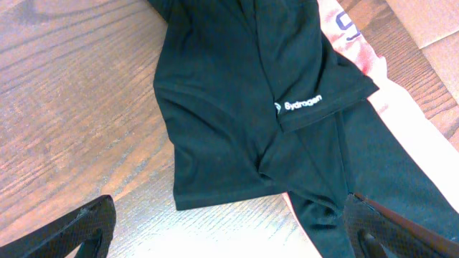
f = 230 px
the pink-red garment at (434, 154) distance (gripper tips):
383mm
sideways alignment to the small white logo at (290, 106):
right 81mm
the small white logo at (290, 106) distance along gripper axis:
215mm
